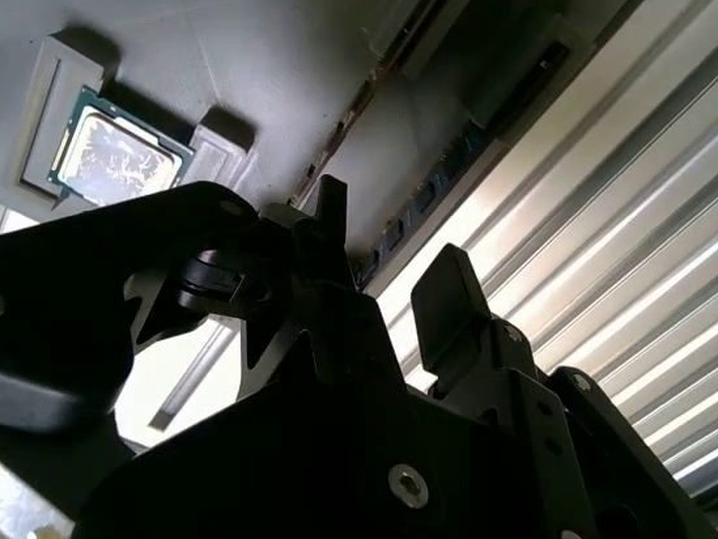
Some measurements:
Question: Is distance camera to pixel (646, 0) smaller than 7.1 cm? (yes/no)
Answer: No

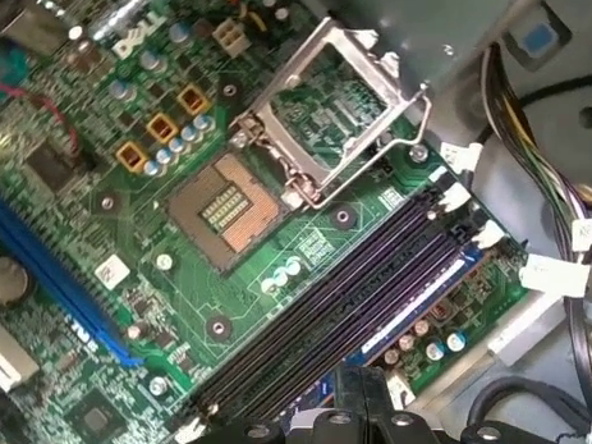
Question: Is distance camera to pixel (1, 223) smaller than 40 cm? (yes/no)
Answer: Yes

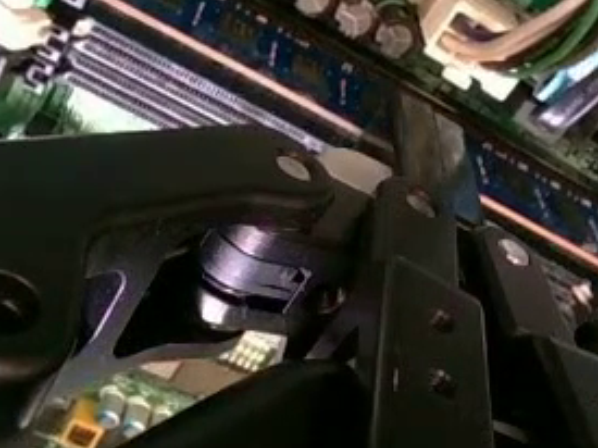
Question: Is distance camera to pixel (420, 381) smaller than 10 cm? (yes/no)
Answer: Yes

